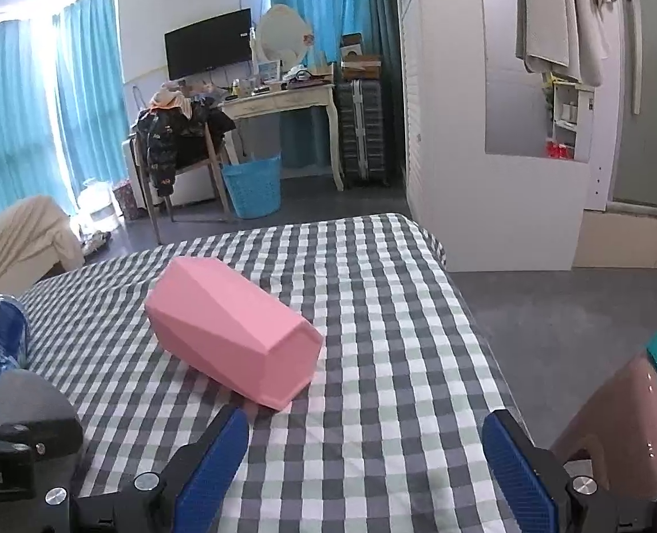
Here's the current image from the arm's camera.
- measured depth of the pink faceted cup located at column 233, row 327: 6.6 inches
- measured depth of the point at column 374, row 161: 86.9 inches
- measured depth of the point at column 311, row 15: 82.9 inches
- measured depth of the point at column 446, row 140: 39.8 inches
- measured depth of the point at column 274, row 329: 6.5 inches
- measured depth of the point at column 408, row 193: 73.2 inches
